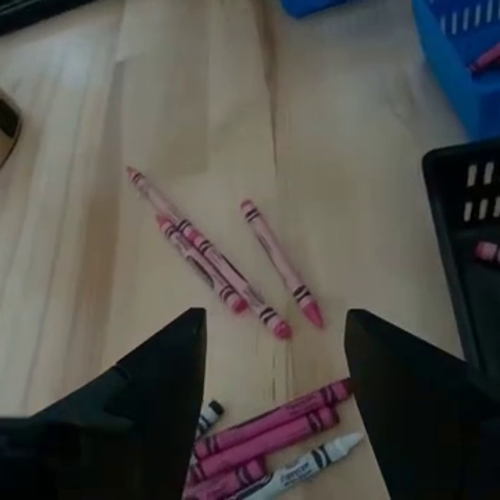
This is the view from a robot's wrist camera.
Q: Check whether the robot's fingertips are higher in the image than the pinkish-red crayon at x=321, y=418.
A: Yes
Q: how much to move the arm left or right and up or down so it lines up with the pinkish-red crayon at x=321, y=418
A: 27 mm to the right, then 85 mm down
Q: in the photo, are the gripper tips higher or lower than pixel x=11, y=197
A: Lower
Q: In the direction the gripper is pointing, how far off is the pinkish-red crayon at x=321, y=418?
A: Approximately 71 mm
